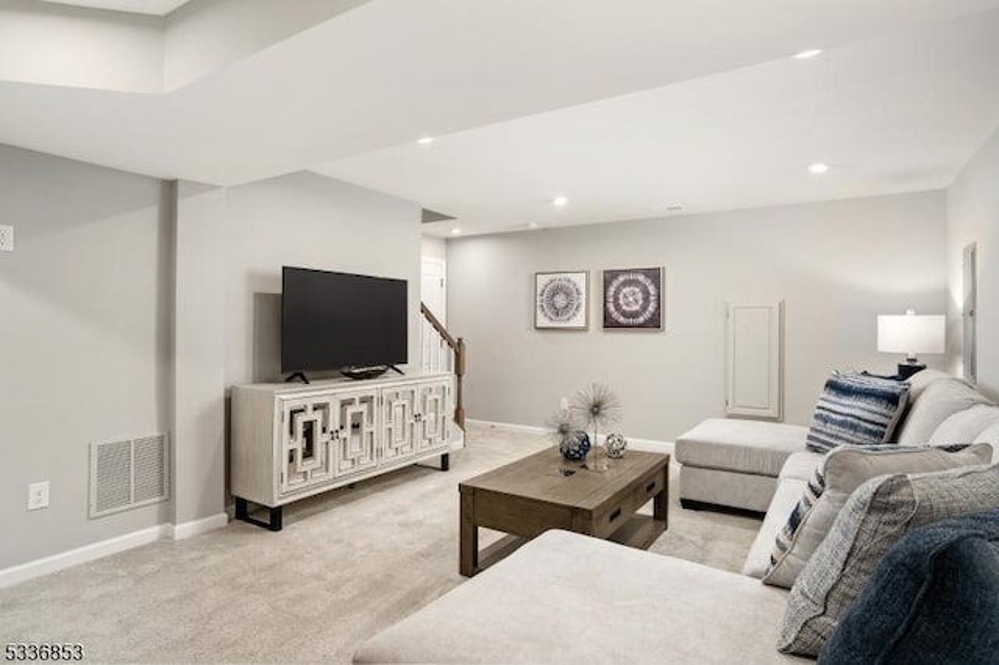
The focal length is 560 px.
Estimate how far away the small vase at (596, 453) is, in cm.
302.9
